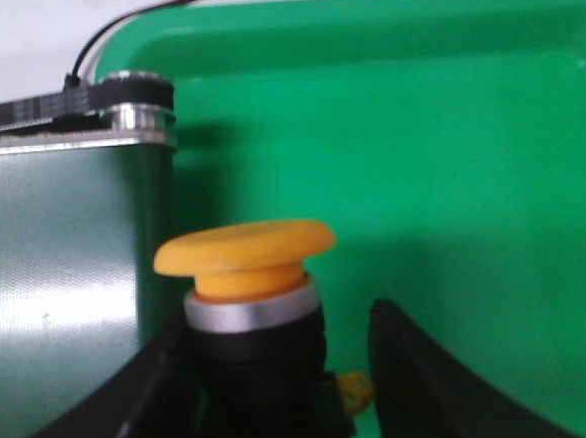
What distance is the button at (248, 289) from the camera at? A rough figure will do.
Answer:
Approx. 92 mm
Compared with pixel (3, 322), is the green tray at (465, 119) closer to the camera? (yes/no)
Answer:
No
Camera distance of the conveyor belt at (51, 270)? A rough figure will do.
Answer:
Approx. 163 mm
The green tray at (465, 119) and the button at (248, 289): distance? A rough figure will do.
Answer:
Approx. 185 mm
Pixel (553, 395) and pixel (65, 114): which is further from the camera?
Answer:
Pixel (553, 395)
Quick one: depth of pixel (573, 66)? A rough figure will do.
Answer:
Approx. 246 mm
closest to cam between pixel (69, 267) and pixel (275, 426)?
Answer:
Pixel (275, 426)
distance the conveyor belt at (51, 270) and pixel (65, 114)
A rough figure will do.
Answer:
Approx. 54 mm
